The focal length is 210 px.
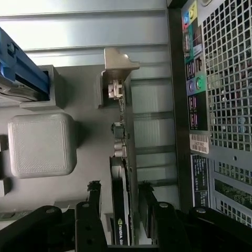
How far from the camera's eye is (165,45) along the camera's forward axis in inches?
9.67

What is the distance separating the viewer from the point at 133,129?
23.9cm

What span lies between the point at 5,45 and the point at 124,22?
0.176 metres

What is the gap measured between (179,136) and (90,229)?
6.69 inches

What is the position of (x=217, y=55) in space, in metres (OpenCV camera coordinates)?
(0.075, -0.058, 0.177)

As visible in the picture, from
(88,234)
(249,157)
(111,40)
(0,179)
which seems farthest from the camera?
(111,40)

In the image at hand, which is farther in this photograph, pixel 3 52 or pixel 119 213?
pixel 119 213

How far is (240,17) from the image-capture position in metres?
0.147

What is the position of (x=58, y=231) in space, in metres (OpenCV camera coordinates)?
(-0.031, 0.049, 0.092)

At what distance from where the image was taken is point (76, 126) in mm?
229

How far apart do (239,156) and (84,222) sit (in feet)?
0.408

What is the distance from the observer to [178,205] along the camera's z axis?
9.78 inches

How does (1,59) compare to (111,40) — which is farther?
(111,40)

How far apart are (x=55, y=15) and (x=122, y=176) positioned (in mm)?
196

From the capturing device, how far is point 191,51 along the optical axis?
0.216 meters

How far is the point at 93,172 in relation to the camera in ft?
0.762

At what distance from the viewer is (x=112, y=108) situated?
0.234 metres
